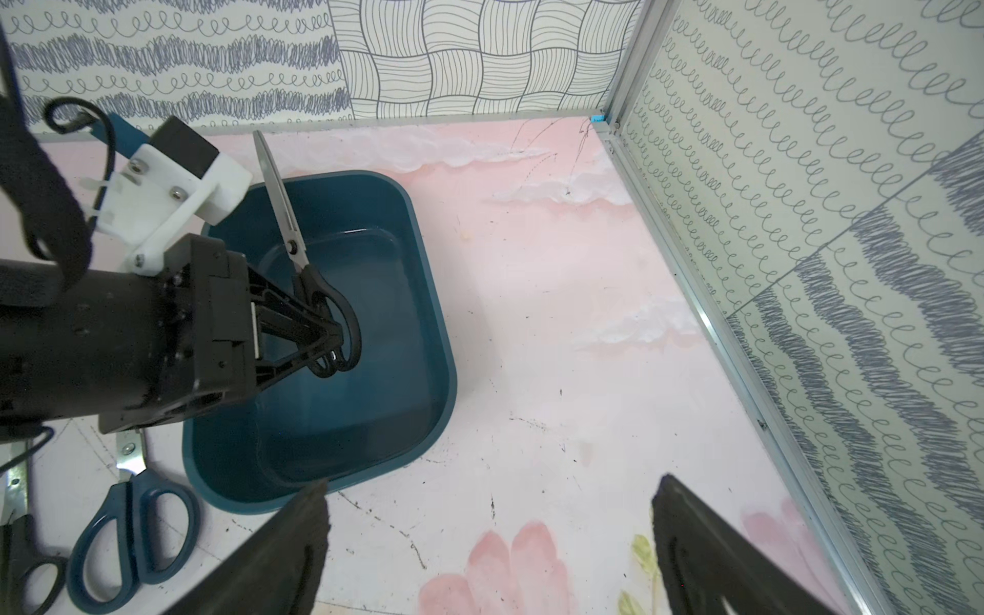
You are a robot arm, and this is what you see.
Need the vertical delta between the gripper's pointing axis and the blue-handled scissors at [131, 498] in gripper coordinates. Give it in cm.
13.1 cm down.
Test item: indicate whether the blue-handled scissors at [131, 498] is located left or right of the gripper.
Left.
